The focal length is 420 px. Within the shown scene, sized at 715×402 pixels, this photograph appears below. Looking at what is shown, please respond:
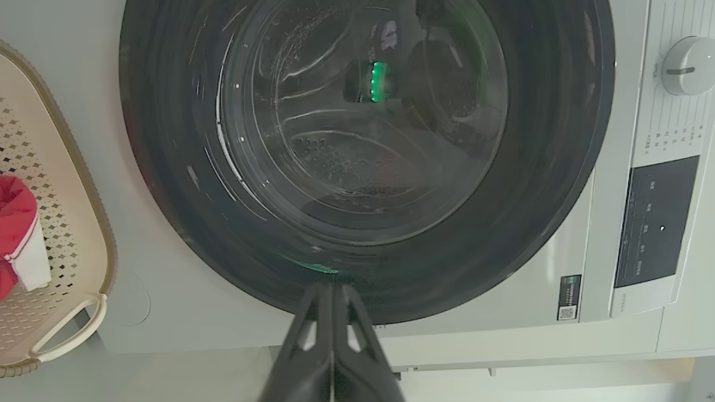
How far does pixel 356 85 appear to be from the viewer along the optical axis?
482mm

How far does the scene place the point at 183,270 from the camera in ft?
1.76

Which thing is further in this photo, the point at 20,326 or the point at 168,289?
the point at 168,289

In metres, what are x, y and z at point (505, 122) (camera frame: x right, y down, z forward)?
(0.148, -0.076, 0.435)

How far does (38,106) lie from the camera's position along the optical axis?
42.2cm

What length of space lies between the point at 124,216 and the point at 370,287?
319 millimetres

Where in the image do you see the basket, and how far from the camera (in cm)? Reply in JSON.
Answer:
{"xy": [71, 181], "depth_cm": 45.2}

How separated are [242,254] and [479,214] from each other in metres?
0.27

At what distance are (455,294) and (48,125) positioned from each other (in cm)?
47.1

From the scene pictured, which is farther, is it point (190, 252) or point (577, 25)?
point (190, 252)

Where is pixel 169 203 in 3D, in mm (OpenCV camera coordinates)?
(-206, 3, 458)

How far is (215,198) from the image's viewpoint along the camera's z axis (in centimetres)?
45.7

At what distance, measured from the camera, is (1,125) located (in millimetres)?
420

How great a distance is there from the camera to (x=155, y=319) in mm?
566

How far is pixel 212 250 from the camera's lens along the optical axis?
0.47 meters

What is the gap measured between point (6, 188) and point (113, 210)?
0.11 m

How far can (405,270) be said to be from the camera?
47.3cm

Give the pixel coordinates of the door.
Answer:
[364, 114]
